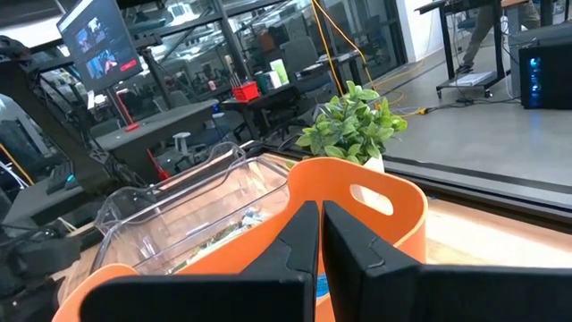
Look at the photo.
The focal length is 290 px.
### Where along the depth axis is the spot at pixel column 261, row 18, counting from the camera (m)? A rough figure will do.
~3.64 metres

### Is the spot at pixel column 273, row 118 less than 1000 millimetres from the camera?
no

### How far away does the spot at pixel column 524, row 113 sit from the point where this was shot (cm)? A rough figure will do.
~238 centimetres

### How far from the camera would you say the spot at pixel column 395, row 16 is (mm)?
~4402 millimetres

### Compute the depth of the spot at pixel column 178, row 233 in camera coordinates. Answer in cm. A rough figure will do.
~52 centimetres

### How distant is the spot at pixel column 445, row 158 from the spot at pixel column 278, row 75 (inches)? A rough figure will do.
~58 inches

